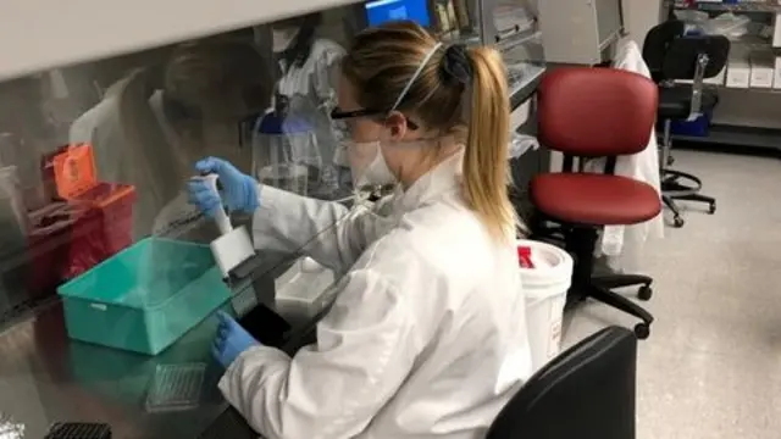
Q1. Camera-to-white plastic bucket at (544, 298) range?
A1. 10.4 ft

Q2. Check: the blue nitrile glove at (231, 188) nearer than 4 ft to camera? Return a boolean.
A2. False

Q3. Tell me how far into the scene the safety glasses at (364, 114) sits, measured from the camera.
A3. 7.3 ft

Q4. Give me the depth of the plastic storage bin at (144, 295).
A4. 7.7 ft

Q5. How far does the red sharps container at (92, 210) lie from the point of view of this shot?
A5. 8.2 ft

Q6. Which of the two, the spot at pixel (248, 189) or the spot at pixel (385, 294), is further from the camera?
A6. The spot at pixel (248, 189)

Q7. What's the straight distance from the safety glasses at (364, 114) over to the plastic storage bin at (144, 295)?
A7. 1.8 ft

